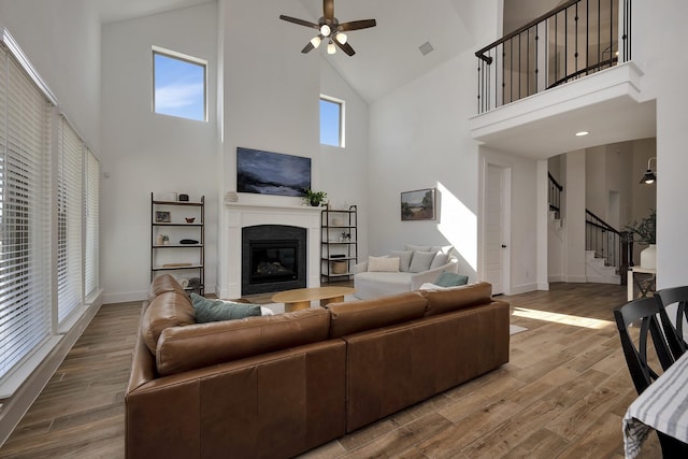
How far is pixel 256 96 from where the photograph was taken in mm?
5734

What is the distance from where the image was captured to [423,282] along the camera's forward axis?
4.84 meters

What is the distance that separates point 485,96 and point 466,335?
4430 millimetres

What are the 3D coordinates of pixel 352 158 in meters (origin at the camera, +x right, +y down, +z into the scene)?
(0.20, -1.73, 7.72)

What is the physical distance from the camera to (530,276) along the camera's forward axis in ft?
20.1

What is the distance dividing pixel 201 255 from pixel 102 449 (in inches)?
164

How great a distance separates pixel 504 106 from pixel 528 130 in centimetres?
48

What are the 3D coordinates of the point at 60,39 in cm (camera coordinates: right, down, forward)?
(-262, -176, 293)

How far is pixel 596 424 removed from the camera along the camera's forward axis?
6.38ft

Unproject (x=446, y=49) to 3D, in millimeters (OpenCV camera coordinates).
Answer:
(1845, -3226, 5695)

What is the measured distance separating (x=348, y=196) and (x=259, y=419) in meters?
6.43

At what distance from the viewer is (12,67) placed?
206 cm

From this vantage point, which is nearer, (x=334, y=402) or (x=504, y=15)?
(x=334, y=402)

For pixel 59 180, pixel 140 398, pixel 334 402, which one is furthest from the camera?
pixel 59 180

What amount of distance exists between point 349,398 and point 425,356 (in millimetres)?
603

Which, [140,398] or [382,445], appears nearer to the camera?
[140,398]

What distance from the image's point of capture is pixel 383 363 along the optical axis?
190 cm

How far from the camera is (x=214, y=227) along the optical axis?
5.92 m

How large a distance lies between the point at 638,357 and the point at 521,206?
5.39 metres

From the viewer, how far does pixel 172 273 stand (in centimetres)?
560

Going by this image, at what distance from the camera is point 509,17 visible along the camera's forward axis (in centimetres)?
659

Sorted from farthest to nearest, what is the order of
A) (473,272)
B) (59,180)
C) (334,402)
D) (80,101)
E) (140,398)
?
(473,272)
(80,101)
(59,180)
(334,402)
(140,398)

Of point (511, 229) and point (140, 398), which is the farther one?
point (511, 229)
